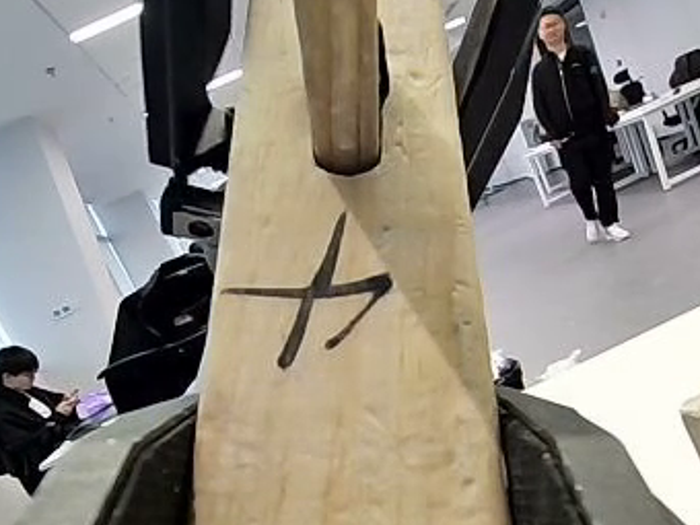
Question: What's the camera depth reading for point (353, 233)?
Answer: It's about 96 millimetres away.

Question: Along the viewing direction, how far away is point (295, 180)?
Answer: Maybe 101 millimetres.

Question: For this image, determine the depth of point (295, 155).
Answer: Depth: 104 millimetres.

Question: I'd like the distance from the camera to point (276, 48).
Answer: Roughly 118 millimetres.

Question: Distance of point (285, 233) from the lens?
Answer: Somewhere near 96 millimetres.

